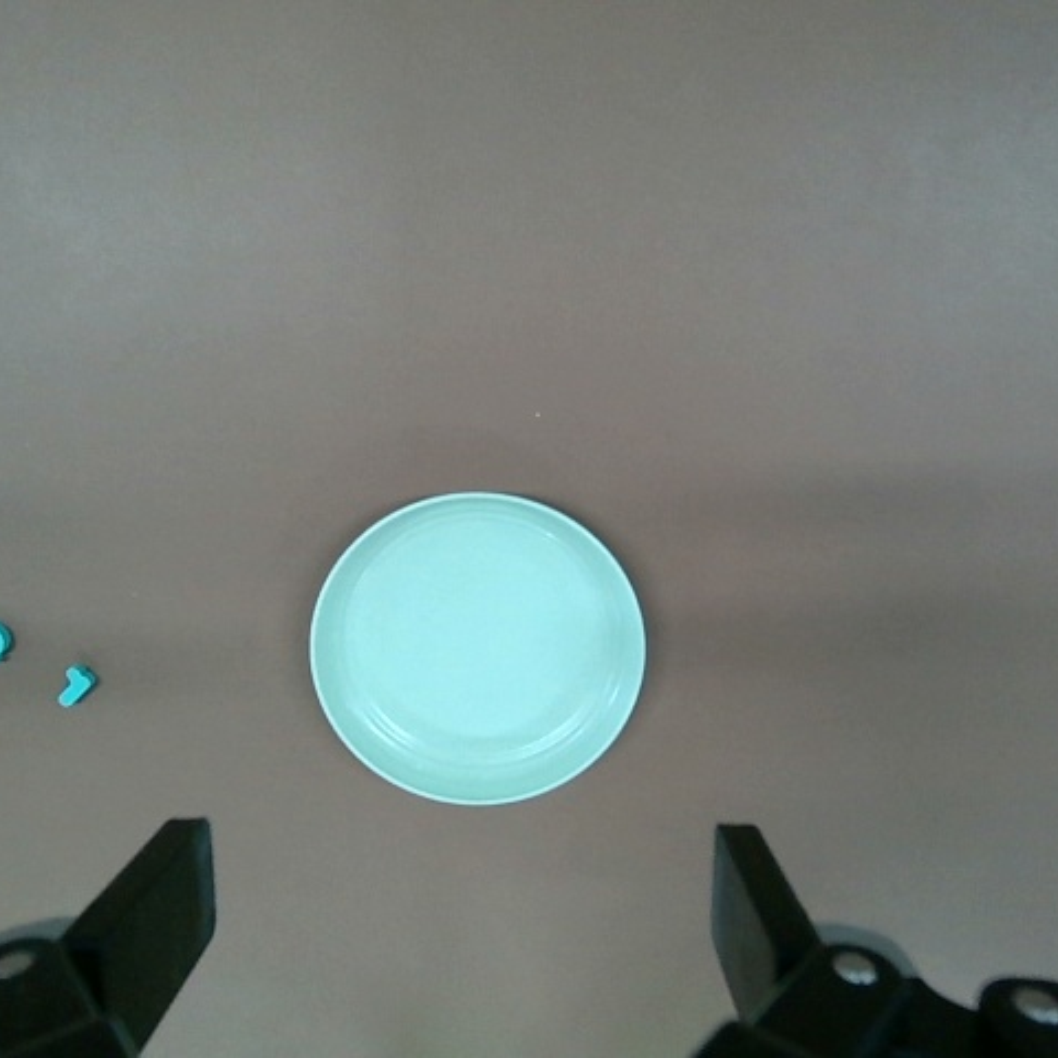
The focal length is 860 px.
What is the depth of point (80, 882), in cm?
57.0
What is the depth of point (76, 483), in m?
0.503
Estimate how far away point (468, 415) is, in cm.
49.4
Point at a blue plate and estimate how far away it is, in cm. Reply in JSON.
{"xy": [474, 627], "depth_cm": 52.2}
